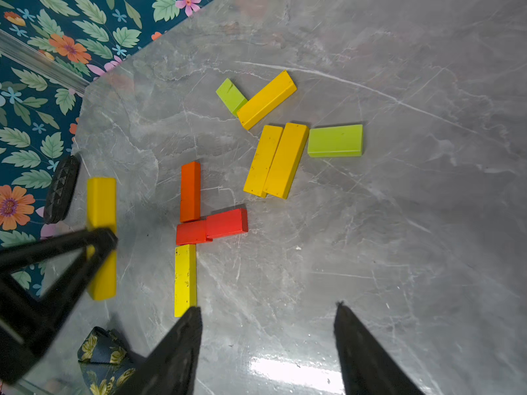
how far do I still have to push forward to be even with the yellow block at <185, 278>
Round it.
~17 cm
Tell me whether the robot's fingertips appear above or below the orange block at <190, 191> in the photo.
Below
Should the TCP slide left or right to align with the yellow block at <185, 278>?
Left
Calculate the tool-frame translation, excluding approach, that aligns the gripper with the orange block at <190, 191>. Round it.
Left 11 cm, then down 6 cm
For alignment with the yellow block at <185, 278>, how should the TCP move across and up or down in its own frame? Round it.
Left 11 cm, then down 15 cm
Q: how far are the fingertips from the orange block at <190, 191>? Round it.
~28 cm
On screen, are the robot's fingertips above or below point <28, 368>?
Above
